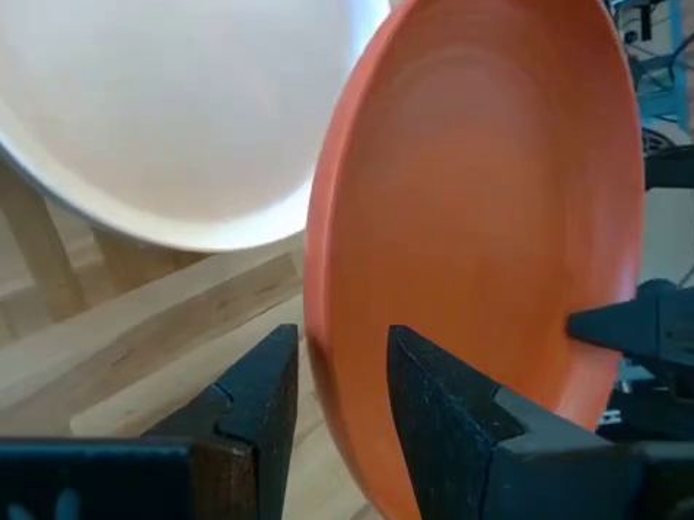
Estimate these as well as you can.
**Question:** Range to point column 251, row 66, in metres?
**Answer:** 0.204m

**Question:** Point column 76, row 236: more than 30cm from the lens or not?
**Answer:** No

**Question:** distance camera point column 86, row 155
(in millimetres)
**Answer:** 154mm

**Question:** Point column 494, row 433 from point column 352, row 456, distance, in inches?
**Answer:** 2.5in

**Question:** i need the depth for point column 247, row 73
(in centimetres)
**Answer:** 20.3cm

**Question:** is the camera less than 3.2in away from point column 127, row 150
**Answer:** No

